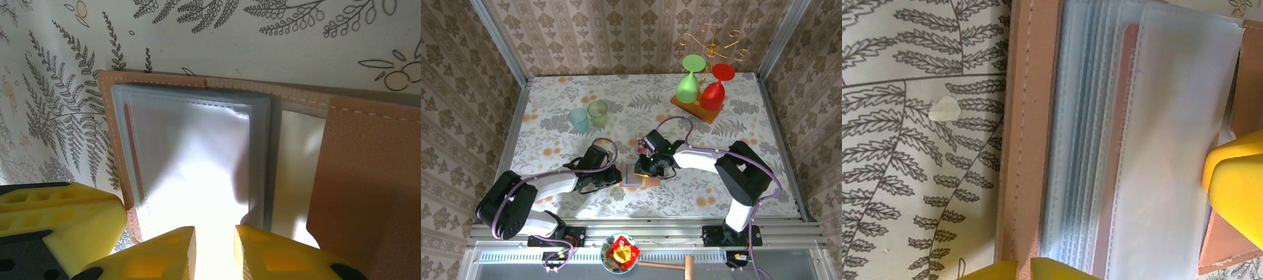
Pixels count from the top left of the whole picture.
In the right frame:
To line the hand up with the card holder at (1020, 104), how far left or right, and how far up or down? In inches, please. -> 0.1 to the left / 1.7 up
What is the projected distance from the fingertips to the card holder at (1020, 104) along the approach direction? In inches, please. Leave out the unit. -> 0.4
